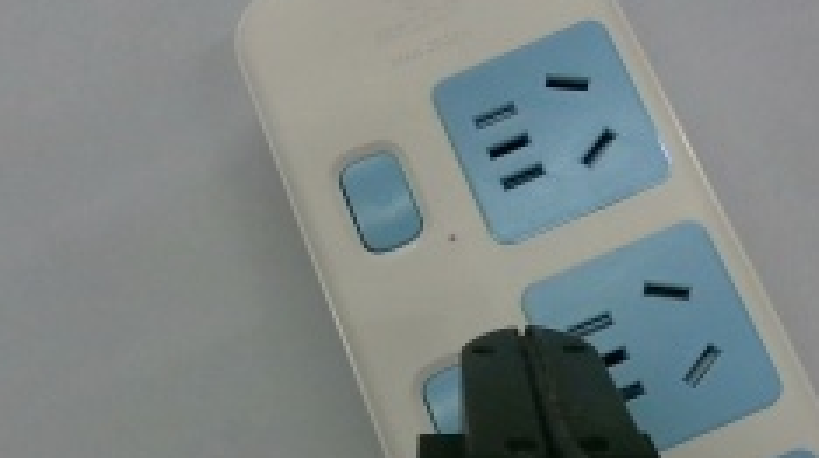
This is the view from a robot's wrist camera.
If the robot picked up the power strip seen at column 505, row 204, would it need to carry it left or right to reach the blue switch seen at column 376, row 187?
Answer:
Left
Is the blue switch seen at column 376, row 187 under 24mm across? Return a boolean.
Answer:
True
